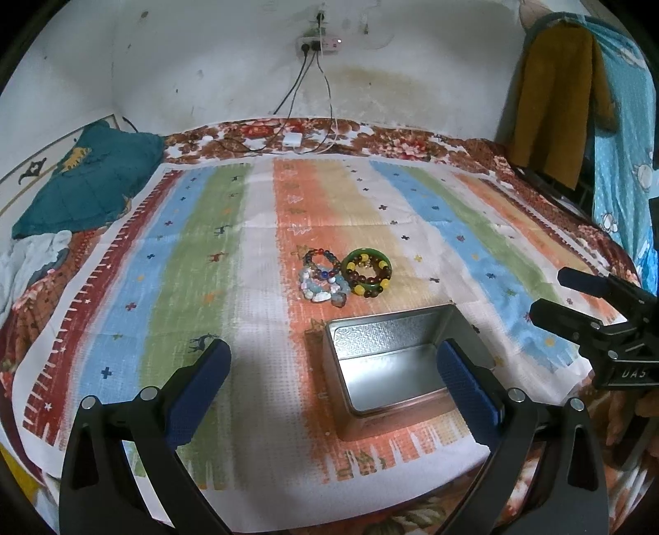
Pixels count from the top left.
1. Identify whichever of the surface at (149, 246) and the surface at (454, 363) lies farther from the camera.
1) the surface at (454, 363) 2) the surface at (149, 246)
2
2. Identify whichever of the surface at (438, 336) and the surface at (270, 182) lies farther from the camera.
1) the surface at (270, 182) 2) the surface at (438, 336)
1
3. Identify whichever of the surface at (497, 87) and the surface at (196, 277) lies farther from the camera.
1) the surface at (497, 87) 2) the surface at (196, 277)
1
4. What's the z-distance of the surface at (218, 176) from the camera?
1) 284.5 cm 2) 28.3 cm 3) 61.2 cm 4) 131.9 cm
3
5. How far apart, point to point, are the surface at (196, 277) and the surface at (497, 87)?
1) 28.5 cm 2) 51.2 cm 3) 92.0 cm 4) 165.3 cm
4
